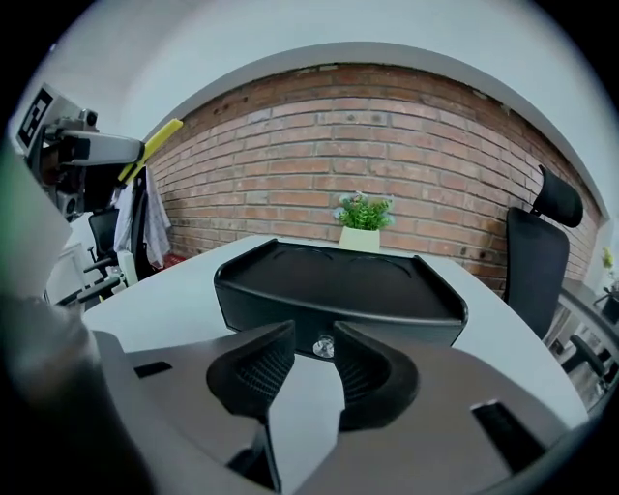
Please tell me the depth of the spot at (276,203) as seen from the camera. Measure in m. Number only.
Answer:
0.563
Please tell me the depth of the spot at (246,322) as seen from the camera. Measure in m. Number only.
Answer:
0.143
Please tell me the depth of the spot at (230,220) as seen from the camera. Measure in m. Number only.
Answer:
0.650
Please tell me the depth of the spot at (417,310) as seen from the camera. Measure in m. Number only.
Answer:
0.109
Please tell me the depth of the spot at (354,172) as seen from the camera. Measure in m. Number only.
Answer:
0.454
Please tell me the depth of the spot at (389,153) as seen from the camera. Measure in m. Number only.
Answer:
0.403
